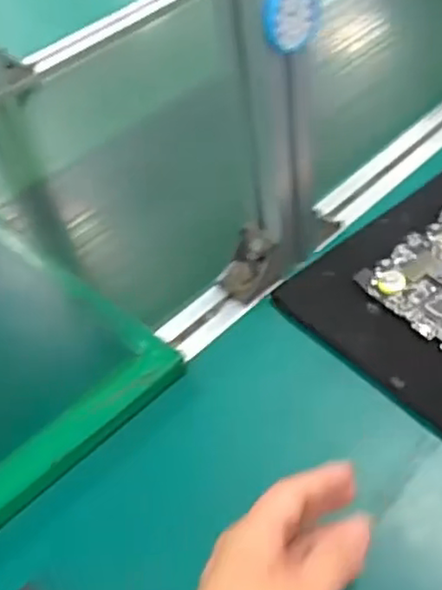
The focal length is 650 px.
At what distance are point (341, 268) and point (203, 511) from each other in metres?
0.221

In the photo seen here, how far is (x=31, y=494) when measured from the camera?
16.71 inches

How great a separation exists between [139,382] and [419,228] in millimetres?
255

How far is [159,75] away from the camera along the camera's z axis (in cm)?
91.0

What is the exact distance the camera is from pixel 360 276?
50.4 centimetres

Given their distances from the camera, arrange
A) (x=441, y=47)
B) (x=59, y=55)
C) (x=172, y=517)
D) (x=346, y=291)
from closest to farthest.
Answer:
(x=172, y=517), (x=346, y=291), (x=59, y=55), (x=441, y=47)

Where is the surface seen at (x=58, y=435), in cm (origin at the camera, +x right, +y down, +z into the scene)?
(-11.0, 9.7, 44.7)

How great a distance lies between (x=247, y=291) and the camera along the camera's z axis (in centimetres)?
52.4

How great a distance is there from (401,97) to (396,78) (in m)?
0.032

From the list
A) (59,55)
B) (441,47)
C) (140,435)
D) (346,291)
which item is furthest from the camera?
(441,47)

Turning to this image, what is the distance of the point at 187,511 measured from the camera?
15.81 inches

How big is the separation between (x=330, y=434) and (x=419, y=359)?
0.284 ft

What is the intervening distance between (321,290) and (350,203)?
0.115 m

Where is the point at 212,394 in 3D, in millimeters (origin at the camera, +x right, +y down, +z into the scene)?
(-5, 72, 461)

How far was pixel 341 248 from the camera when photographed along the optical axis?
1.744 feet

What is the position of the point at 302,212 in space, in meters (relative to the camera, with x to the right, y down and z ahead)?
(0.063, -0.060, 0.508)

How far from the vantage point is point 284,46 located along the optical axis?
0.411m

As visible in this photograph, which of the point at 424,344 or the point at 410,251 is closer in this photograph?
the point at 424,344

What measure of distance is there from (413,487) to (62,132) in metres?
0.619

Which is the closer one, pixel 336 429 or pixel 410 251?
pixel 336 429

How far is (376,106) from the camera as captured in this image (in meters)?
1.214

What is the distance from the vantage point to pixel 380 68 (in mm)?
1197

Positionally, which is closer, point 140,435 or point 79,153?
point 140,435
